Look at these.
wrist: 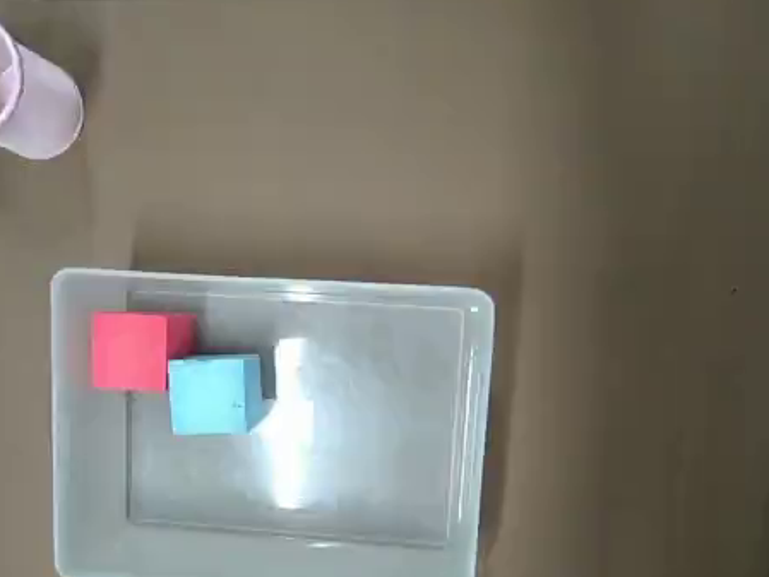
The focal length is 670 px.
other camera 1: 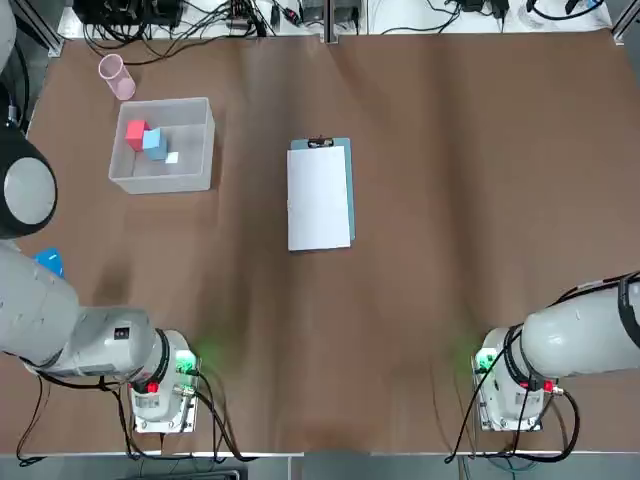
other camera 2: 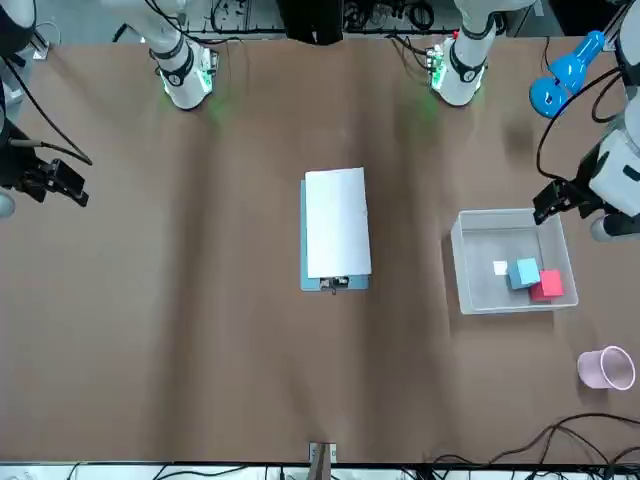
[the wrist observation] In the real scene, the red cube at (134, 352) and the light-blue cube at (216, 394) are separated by 7.3cm, point to point.
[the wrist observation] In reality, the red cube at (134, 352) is 8.1cm wide.
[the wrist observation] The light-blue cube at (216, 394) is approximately 7.1cm in width.
